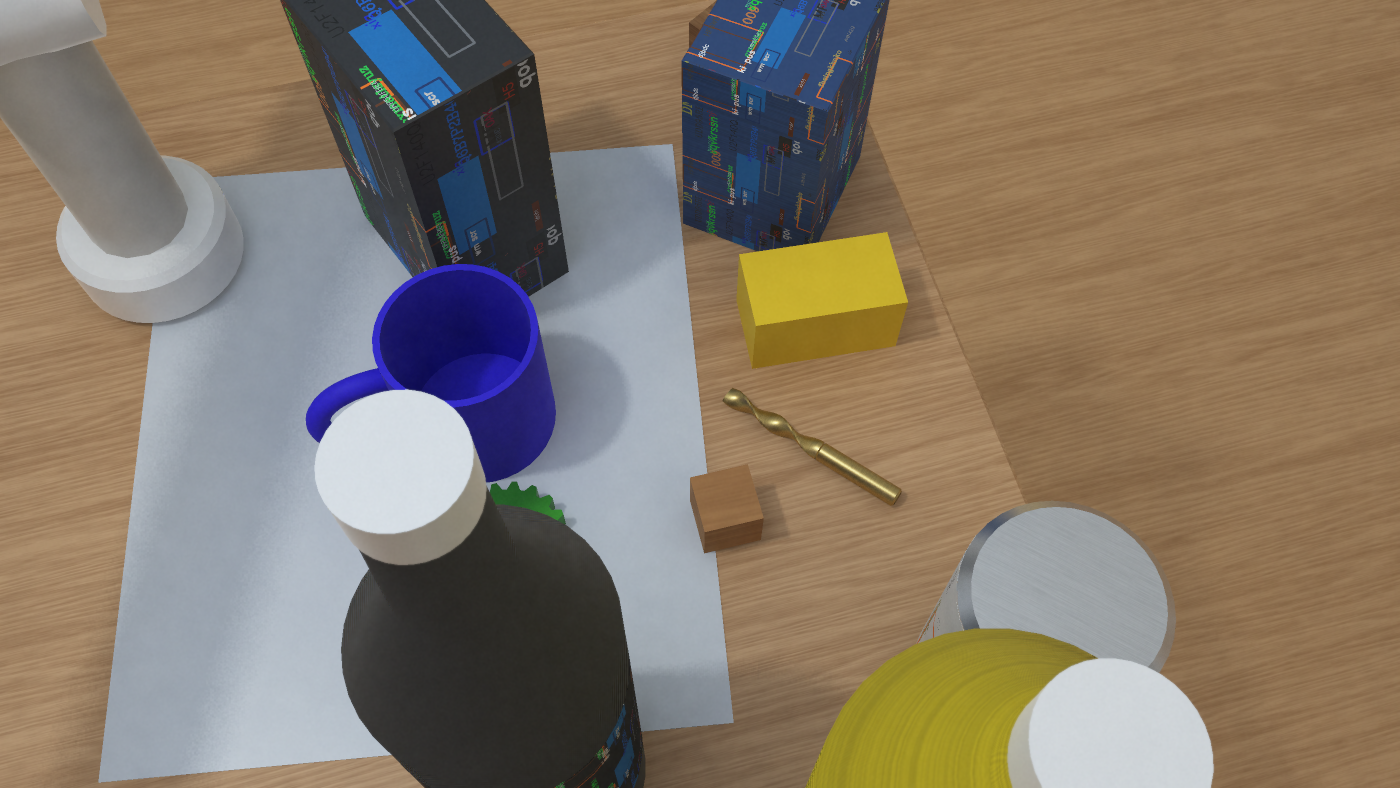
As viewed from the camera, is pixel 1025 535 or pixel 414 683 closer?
pixel 414 683

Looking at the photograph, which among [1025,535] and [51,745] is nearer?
[1025,535]

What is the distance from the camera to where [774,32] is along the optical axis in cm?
53.2

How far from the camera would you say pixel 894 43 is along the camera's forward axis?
5.677 ft

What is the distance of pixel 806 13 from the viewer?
0.54 m

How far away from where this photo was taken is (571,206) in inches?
24.98

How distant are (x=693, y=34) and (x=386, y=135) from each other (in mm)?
233

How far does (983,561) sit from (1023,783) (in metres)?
0.23

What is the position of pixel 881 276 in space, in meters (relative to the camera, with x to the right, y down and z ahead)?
(0.081, -0.053, 0.571)

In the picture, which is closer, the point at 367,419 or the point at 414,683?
the point at 367,419

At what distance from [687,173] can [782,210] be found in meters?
0.05

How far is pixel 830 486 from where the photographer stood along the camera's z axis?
1.860 feet

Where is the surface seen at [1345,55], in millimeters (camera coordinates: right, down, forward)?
(875, -459, 1725)

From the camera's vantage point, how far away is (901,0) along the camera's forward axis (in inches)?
69.54

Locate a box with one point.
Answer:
(438,131)

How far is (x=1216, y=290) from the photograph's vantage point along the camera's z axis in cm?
155.3

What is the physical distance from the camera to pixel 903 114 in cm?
167.4

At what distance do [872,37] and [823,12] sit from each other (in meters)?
0.03
